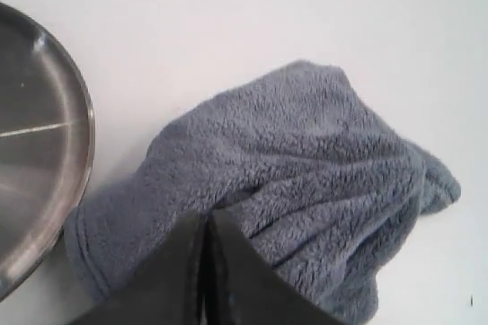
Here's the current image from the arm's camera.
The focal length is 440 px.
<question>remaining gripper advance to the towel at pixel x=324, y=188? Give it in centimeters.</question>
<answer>About 8.1 centimeters, forward only.</answer>
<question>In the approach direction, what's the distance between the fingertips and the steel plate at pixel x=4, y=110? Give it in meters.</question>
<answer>Around 0.216 meters to go.</answer>
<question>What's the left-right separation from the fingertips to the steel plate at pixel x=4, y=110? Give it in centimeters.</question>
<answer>For the steel plate at pixel x=4, y=110: 14.3 centimeters to the left.</answer>
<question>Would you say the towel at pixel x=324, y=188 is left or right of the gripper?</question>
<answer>Should be right.</answer>
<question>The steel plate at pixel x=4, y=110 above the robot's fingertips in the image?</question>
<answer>Yes.</answer>
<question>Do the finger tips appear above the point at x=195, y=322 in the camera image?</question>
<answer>Yes.</answer>
